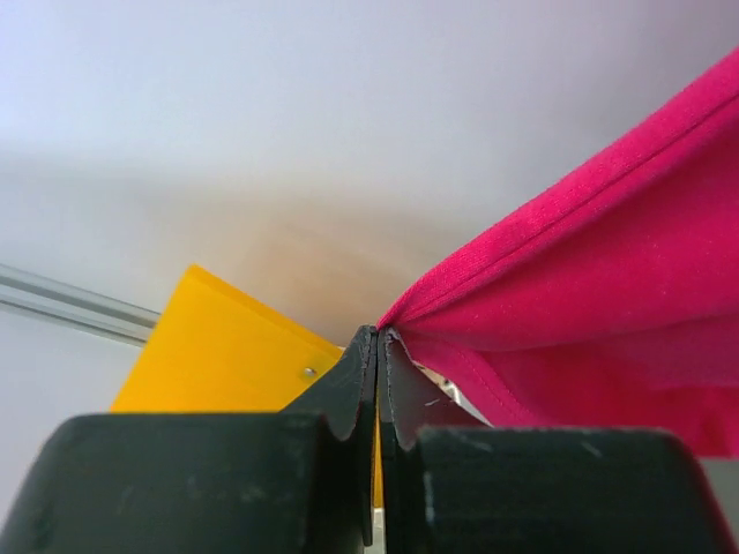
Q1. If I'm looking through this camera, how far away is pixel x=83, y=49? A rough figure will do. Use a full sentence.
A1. The camera depth at pixel x=83, y=49 is 0.28 m.

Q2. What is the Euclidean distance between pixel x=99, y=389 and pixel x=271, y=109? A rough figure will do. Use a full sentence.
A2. The distance from pixel x=99, y=389 to pixel x=271, y=109 is 0.34 m.

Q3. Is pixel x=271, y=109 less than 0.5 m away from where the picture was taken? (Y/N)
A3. Y

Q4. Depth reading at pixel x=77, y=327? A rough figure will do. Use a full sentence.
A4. Pixel x=77, y=327 has a depth from the camera of 0.47 m.

